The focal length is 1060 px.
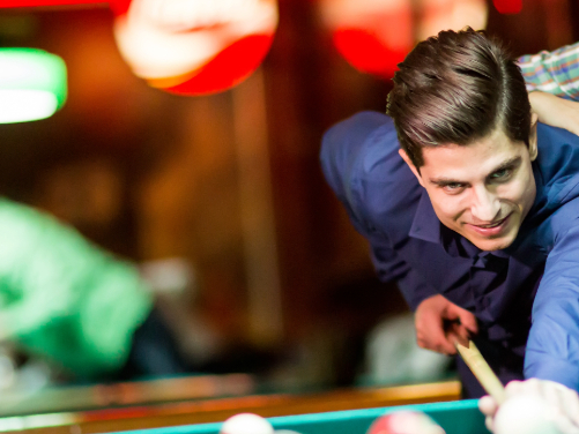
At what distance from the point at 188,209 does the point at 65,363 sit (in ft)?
4.86

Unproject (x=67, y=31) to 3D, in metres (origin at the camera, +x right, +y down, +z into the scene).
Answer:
(-1.43, -1.20, 7.05)

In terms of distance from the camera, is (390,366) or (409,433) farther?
(390,366)

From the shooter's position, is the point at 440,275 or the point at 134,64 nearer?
the point at 440,275

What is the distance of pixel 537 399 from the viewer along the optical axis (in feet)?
4.84

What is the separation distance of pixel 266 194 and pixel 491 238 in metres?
5.01

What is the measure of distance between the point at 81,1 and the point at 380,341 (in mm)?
3136

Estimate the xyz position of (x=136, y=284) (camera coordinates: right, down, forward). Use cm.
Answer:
(-93, 41, 673)

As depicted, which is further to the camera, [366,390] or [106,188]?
[106,188]

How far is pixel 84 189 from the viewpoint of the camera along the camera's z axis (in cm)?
722

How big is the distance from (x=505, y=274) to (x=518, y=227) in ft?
0.73

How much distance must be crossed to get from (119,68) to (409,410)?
5.84 m

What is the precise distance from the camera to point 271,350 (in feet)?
22.1

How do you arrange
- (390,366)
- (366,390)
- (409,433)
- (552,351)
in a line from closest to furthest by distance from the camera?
(409,433) → (552,351) → (366,390) → (390,366)

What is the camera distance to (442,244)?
224 centimetres

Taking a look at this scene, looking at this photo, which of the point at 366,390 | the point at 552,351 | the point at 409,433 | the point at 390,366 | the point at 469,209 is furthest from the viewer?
the point at 390,366

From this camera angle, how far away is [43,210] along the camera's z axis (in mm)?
7128

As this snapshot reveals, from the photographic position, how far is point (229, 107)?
7.12 m

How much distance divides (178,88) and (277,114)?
803 mm

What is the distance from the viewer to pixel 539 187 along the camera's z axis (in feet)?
6.84

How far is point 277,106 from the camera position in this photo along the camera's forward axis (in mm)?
6846

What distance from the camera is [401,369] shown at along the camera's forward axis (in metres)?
5.24

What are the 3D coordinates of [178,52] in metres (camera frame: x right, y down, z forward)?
(-0.61, -0.91, 5.97)
